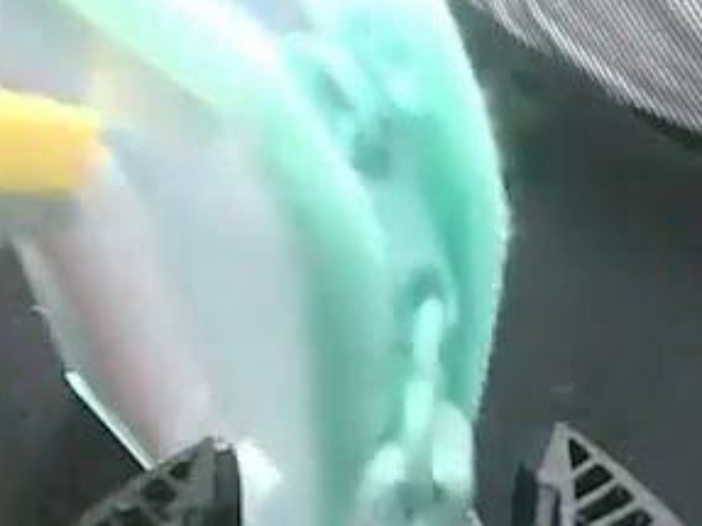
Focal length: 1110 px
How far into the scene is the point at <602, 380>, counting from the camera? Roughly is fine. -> About 35 cm.
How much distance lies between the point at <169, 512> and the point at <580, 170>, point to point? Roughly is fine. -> About 34 cm.
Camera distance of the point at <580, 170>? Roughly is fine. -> About 43 cm.
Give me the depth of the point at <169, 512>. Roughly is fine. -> About 12 cm.
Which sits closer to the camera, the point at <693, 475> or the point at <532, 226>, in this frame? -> The point at <693, 475>.
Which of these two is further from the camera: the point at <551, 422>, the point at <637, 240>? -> The point at <637, 240>.
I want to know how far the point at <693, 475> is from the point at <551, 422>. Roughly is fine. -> About 4 cm.
